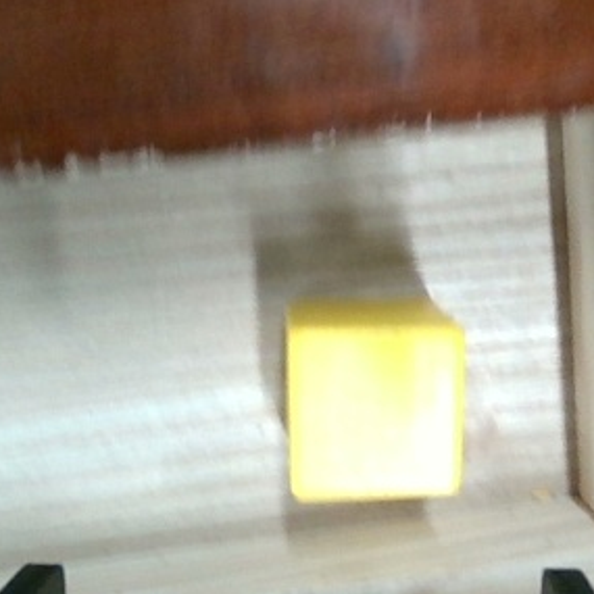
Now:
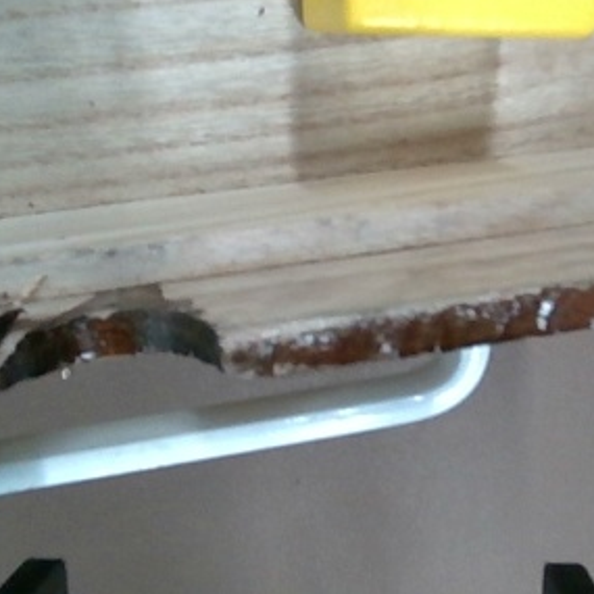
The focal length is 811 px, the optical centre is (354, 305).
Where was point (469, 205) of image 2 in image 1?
[385, 582]
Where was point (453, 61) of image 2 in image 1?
hidden
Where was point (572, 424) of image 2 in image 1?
out of view
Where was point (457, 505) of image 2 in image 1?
out of view
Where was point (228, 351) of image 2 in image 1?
out of view
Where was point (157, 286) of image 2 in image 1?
out of view
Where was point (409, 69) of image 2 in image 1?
hidden
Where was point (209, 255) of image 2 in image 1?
out of view
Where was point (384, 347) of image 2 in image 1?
out of view
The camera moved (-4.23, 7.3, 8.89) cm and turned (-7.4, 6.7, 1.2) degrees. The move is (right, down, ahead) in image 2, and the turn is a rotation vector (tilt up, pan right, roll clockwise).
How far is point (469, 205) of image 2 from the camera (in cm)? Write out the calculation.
Same point in image 1: (385, 582)
Lens distortion: small
Without the rotation = (385, 582) rotated by (7.4, -6.7, -1.2) degrees = (295, 470)
Parallax in y = 470 - 205 = 265 px
Pixels from centre = 470 - 305 = 165 px
Depth = (focal length × move down - pixels from centre × move ahead) / parallax = (811 × 7.3 - 165 × 8.89) / 265 = (5920.3 - 1466.85) / 265 = 4453.45 / 265 = 16.8 cm
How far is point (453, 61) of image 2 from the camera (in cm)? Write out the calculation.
Same point in image 1: hidden, so can't triangulate
Estimated depth ≈ 19.4 cm
